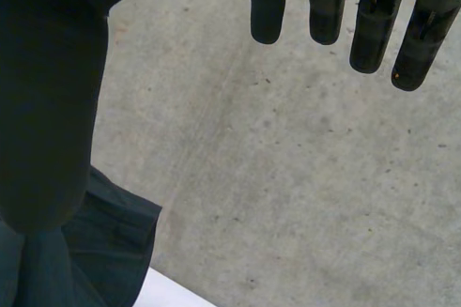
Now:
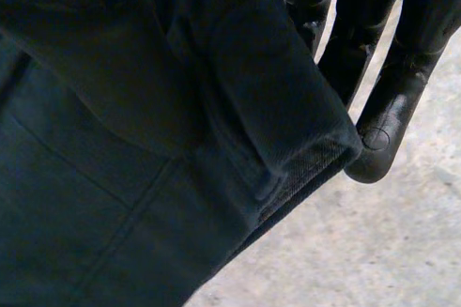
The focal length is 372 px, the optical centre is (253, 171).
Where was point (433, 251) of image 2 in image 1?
[440, 131]
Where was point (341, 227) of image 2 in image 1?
[343, 150]
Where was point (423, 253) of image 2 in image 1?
[432, 137]
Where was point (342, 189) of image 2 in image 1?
[327, 113]
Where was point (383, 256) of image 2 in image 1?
[396, 159]
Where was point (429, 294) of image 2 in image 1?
[455, 174]
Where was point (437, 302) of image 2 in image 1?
out of view
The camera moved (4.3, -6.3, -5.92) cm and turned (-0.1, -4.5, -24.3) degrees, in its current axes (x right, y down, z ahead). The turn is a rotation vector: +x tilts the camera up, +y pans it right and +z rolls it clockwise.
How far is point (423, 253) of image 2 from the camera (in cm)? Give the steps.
Same point in image 1: (432, 137)
Lens distortion: small
Corrected for the turn = (432, 137) rotated by (0.1, 4.5, 24.3) degrees = (467, 221)
Shift in x = 467 - 423 = 44 px
Pixels from centre = 467 - 253 = 214 px
Depth = (focal length · move right - pixels from centre · move ahead) / shift = (372 · 4.3 - 214 · (-5.92)) / 44 = (1599.6 - (-1266.88)) / 44 = 2866.48 / 44 = 65.1 cm
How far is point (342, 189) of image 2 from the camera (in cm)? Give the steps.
Same point in image 1: (327, 113)
Lens distortion: small
Corrected for the turn = (327, 113) rotated by (0.1, 4.5, 24.3) degrees = (375, 154)
Shift in y = 154 - 189 = -35 px
Pixels from centre = 154 - 171 = -17 px
Depth = (focal length · move down - pixels from centre · move ahead) / shift = (372 · (-6.3) - (-17) · (-5.92)) / (-35) = (-2343.6 - 100.64) / (-35) = -2444.24 / (-35) = 69.8 cm
